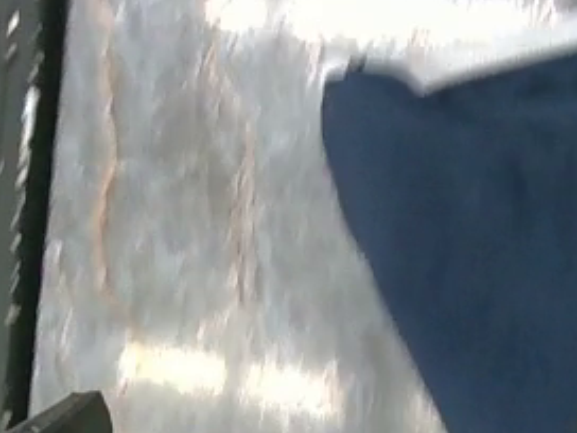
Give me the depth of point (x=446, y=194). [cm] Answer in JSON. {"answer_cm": 20.5}
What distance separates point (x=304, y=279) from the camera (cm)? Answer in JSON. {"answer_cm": 22.1}
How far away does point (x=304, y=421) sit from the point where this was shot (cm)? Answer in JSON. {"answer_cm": 22.0}
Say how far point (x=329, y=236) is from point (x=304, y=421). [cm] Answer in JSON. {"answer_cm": 5.0}
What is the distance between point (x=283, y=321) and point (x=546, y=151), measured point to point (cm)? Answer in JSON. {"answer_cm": 8.1}
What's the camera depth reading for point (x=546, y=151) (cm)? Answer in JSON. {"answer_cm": 19.6}
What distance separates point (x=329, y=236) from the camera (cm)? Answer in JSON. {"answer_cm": 22.0}
